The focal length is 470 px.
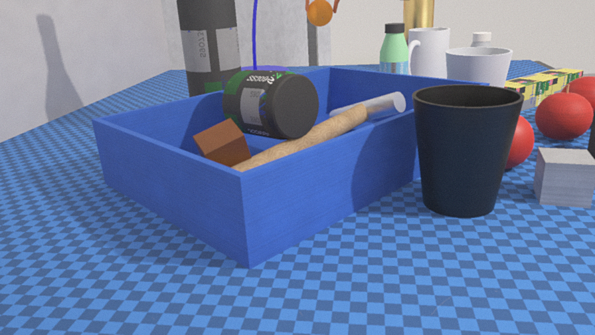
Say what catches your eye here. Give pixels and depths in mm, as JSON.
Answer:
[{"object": "block", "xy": [223, 144], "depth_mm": 456}, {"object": "mug", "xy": [428, 52], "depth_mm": 829}, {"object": "jar", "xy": [271, 104], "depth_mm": 490}]

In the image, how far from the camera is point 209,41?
0.60 metres

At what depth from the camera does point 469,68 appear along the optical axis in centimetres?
61.1

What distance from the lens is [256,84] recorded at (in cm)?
51.0

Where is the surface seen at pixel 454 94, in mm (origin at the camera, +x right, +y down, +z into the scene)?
(148, -69, 442)

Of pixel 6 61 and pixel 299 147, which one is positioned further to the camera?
pixel 6 61

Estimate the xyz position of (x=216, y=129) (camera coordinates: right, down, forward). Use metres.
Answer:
(-0.082, -0.039, 0.473)

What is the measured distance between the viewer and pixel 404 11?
101.7 centimetres

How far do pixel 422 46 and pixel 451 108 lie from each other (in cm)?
50.3

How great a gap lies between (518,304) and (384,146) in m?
0.19

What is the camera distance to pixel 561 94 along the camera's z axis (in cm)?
56.8

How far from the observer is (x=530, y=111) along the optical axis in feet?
2.35

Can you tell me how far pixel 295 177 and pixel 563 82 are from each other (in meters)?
0.61

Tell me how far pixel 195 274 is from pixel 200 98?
29.0 centimetres

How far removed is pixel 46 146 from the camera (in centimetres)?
67.4

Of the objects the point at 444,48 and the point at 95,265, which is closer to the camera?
the point at 95,265

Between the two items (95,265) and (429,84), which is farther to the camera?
(429,84)

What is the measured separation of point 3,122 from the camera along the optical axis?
0.71 metres
